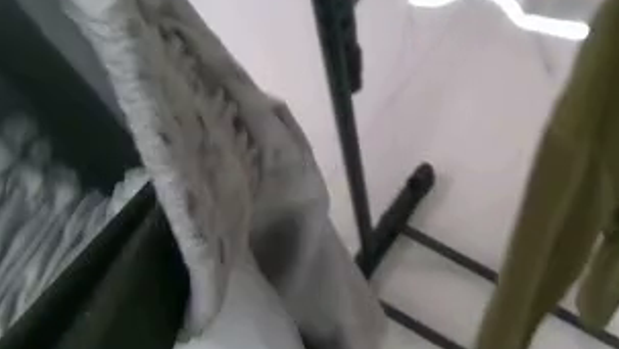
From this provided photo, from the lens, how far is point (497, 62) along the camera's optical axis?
134.8 centimetres

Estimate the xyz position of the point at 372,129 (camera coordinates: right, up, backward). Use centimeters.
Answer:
(12.8, 8.9, -130.6)

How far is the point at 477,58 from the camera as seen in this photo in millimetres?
1360

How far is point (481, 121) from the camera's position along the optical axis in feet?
4.20

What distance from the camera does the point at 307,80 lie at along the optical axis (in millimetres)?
1386

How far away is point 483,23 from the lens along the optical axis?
1404 millimetres

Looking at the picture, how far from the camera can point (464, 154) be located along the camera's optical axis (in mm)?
1249

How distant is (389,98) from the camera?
1.34 metres

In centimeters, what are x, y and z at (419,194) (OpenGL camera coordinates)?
(20.4, -3.7, -119.8)

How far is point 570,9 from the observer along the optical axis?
4.244ft

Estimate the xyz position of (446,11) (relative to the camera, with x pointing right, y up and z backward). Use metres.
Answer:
(0.303, 0.361, -1.434)

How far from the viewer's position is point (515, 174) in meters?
1.21

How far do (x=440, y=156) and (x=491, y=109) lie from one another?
6.02 inches
